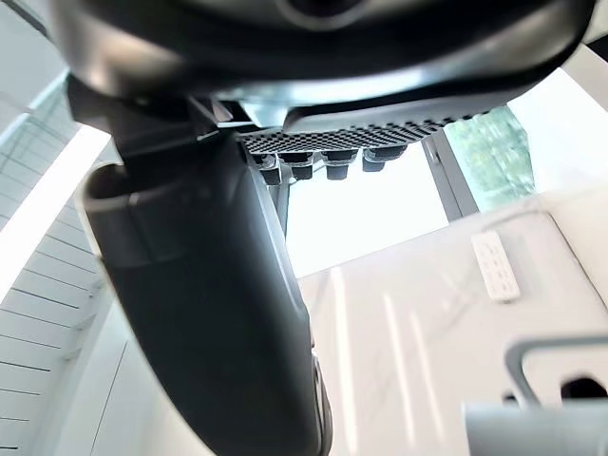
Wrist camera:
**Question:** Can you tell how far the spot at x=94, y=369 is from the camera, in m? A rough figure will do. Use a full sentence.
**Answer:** The camera sees the spot at x=94, y=369 at a depth of 1.04 m.

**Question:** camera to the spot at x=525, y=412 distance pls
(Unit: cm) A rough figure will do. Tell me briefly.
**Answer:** The depth of the spot at x=525, y=412 is 15 cm.

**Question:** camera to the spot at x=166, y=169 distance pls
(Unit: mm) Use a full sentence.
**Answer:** The distance from the camera to the spot at x=166, y=169 is 51 mm.

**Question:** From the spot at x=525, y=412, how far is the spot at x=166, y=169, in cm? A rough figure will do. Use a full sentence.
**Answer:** The segment joining the spot at x=525, y=412 and the spot at x=166, y=169 has a length of 20 cm.

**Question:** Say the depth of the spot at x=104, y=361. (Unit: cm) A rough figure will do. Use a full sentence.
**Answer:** Seen from the camera, the spot at x=104, y=361 lies at a depth of 106 cm.

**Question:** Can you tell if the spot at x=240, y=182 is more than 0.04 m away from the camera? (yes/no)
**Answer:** yes

